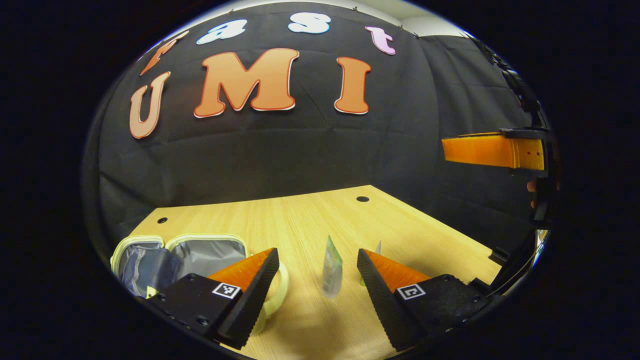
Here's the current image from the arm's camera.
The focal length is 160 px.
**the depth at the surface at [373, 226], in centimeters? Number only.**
46.8

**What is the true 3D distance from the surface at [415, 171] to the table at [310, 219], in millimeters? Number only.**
745

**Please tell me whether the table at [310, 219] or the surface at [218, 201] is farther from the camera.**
surface at [218, 201]

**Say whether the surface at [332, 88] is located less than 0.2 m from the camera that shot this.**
nope

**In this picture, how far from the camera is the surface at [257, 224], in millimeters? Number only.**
485

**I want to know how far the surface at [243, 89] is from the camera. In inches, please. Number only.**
17.4

